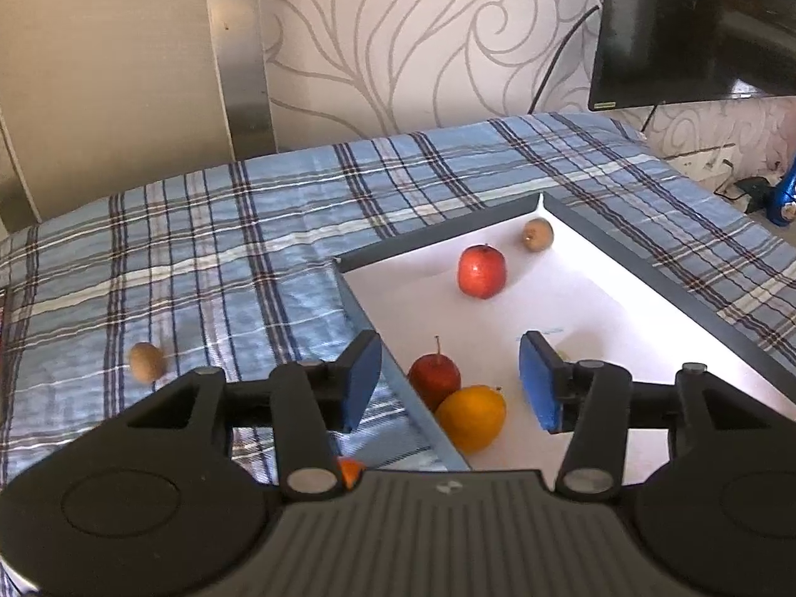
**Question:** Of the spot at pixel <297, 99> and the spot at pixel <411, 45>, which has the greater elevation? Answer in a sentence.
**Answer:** It's the spot at pixel <411, 45>.

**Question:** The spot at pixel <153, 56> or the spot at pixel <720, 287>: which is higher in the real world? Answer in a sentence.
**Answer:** The spot at pixel <153, 56> is higher.

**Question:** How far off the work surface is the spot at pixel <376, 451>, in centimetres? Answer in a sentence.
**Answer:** It's 0.0 centimetres up.

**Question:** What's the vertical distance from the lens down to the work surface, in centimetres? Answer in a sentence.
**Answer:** It's 22.6 centimetres up.

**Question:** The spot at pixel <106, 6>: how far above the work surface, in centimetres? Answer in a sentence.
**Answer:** It's 19.8 centimetres up.

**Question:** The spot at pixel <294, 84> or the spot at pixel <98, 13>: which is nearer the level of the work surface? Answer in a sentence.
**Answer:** The spot at pixel <294, 84> is lower.

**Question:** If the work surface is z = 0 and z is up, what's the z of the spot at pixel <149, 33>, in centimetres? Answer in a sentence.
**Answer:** It's 15.4 centimetres up.

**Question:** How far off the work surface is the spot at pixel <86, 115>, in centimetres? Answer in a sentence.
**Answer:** Its height is 8.4 centimetres.

